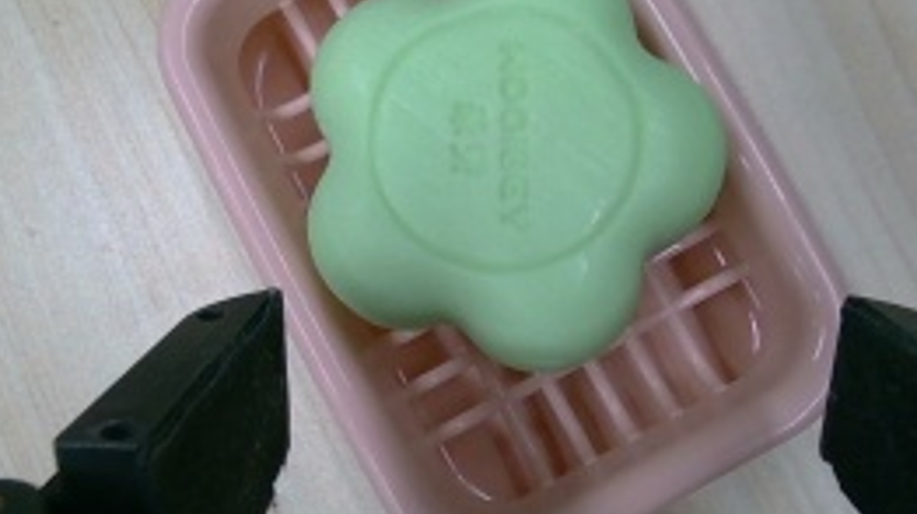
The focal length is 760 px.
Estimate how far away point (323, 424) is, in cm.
15.7
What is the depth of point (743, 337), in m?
0.134
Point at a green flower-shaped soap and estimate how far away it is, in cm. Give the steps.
Location: (512, 176)
Opposite edges: (365, 3), (628, 326)
Size in the image = √((628 - 365)² + (326 - 3)²) = 417 px
Real size ≈ 6.1 cm
Depth = focal length · real size / size in the image = 760 · 6.1 / 417 = 11.1 cm
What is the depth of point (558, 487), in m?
0.130
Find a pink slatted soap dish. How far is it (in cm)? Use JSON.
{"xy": [250, 194], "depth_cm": 12.7}
